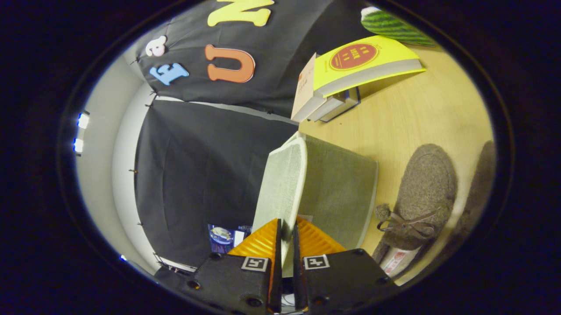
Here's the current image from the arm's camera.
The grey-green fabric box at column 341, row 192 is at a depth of 18.7 cm.
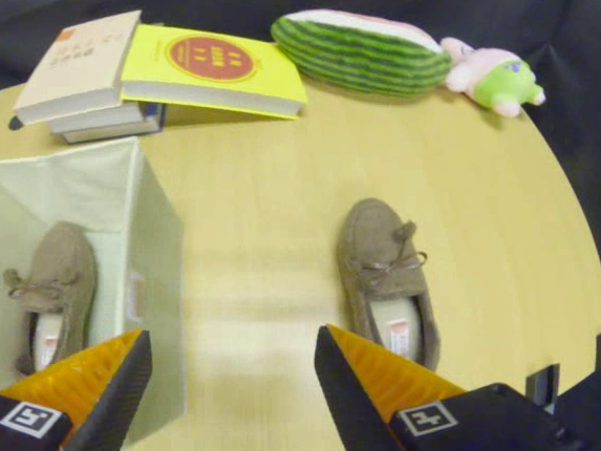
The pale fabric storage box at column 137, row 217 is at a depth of 24.5 cm.
